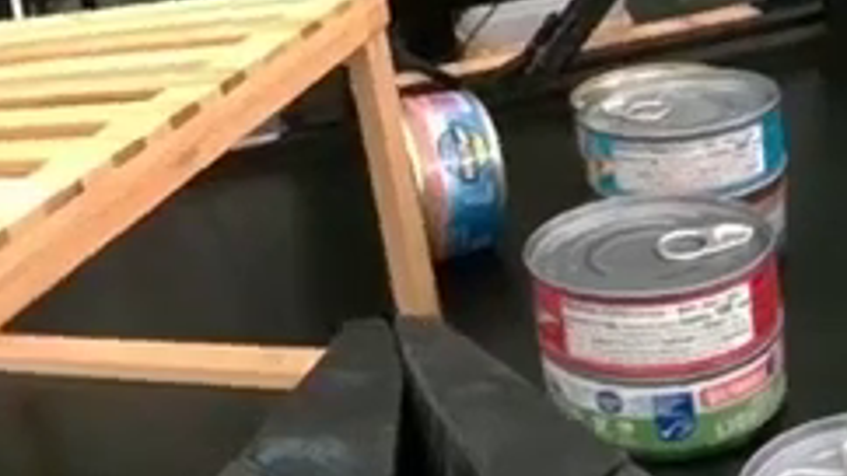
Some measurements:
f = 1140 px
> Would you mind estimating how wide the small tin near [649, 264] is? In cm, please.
7.8
